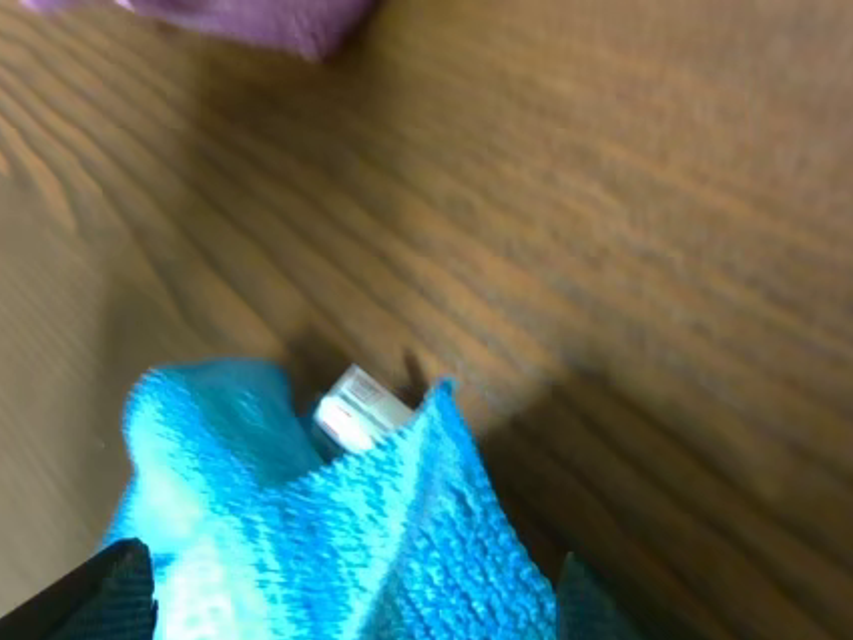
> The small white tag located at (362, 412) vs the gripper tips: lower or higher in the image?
higher
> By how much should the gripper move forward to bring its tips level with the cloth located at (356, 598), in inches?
1.0
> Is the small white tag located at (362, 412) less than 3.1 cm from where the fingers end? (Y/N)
N
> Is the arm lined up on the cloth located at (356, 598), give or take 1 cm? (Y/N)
N
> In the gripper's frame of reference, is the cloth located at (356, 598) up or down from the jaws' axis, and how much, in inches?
down 1.0
